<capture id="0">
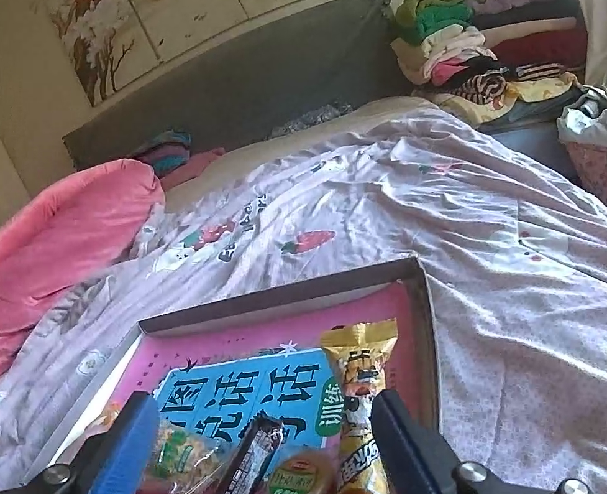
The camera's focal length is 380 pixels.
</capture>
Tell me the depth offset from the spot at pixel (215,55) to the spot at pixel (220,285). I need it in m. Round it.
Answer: -1.5 m
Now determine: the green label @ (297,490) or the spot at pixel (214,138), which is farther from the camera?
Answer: The spot at pixel (214,138)
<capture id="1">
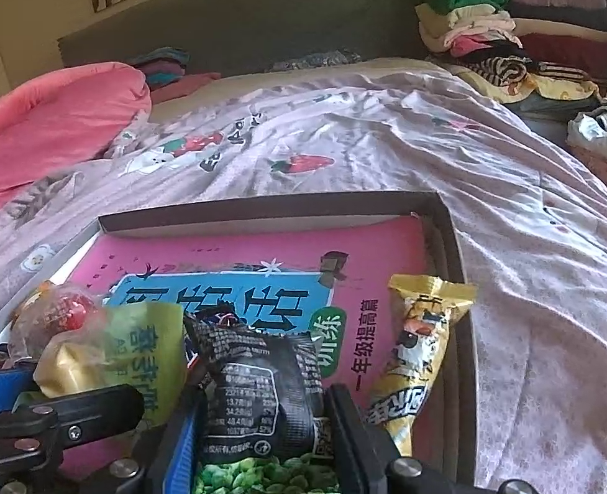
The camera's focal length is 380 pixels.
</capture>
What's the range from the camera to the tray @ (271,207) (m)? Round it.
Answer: 0.3 m
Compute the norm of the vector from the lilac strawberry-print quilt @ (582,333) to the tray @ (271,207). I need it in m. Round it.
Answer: 0.2 m
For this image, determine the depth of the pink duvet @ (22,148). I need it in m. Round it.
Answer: 0.6 m
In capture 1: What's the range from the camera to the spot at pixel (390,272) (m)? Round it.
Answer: 0.2 m
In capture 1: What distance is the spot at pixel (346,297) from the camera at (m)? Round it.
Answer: 0.2 m
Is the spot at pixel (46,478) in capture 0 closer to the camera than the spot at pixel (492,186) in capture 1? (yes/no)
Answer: Yes
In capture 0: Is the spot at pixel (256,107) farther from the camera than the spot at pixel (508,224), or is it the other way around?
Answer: The spot at pixel (256,107)
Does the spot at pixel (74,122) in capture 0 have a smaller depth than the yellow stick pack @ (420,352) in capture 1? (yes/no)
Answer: No
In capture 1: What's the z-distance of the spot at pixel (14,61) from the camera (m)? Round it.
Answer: 2.0 m
